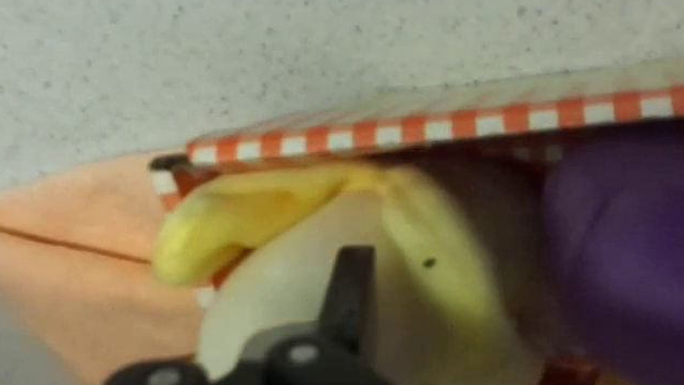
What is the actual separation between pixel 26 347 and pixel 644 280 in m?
0.293

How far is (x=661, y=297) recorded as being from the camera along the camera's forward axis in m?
0.166

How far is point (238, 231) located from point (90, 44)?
133 mm

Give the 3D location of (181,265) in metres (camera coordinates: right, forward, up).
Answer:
(-0.037, 0.194, -0.017)

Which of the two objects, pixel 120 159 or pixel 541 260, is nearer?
pixel 541 260

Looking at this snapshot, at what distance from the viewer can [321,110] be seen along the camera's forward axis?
0.868 ft

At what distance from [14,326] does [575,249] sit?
276 mm

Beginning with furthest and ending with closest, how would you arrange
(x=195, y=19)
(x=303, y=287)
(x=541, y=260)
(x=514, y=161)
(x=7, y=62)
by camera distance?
(x=7, y=62) > (x=195, y=19) > (x=514, y=161) > (x=541, y=260) > (x=303, y=287)

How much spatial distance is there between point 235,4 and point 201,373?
177 mm

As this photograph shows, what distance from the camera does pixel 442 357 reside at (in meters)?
0.177

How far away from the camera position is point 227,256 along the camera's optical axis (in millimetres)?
194

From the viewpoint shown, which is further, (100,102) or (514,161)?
(100,102)

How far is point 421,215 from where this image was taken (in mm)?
180

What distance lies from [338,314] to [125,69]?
0.622ft

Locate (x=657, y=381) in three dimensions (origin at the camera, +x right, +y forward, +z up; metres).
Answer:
(0.070, 0.173, -0.042)

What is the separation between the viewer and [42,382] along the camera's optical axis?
1.245 feet

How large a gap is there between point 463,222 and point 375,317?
0.035 m

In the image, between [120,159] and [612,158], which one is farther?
[120,159]

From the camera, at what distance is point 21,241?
1.089ft

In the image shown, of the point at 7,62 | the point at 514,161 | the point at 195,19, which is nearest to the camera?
the point at 514,161

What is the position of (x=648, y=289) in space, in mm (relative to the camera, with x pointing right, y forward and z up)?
(66, 167, -21)

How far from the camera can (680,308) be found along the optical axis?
0.163m

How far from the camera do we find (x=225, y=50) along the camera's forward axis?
0.276m
